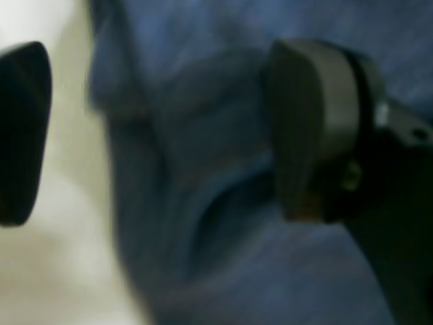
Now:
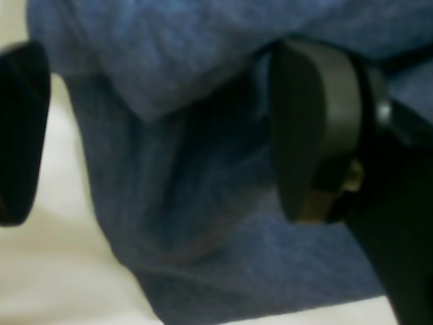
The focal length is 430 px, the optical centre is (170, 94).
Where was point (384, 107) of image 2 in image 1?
on the gripper
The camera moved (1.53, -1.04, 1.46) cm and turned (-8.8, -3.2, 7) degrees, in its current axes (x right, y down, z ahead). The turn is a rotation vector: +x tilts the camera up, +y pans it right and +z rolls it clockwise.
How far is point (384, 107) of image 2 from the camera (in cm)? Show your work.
Same point in image 1: it moves with the camera, so can't triangulate
Estimated depth ≈ 7.8 cm
